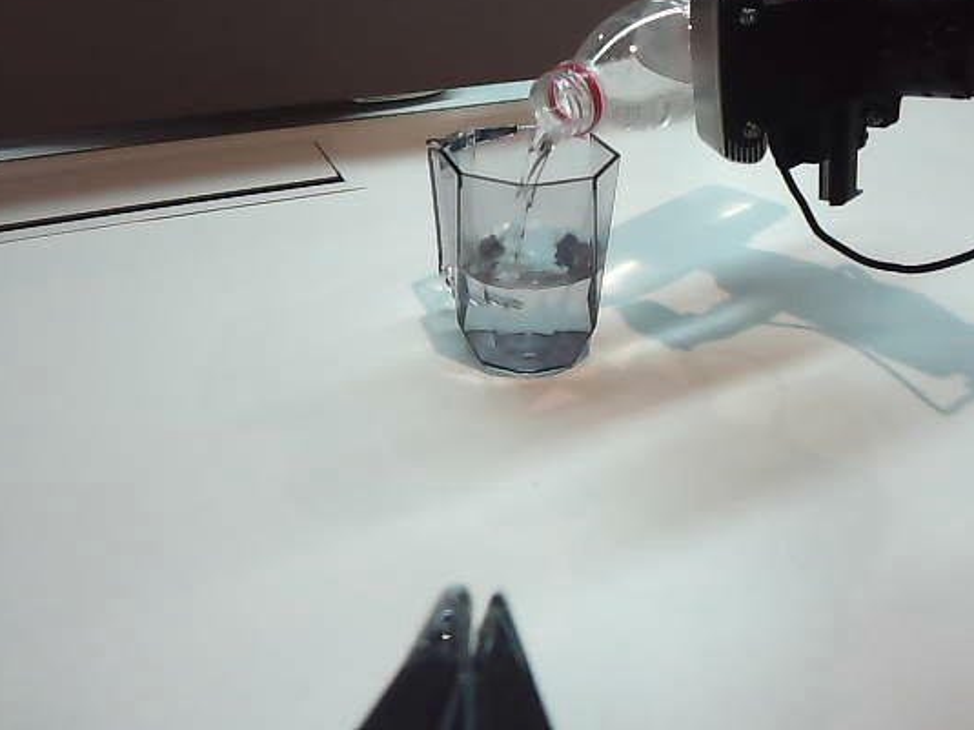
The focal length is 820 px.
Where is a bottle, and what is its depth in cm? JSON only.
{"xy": [625, 82], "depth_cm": 37.6}
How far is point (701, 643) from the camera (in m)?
0.275
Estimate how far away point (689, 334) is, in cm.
44.1
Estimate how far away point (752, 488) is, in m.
0.340
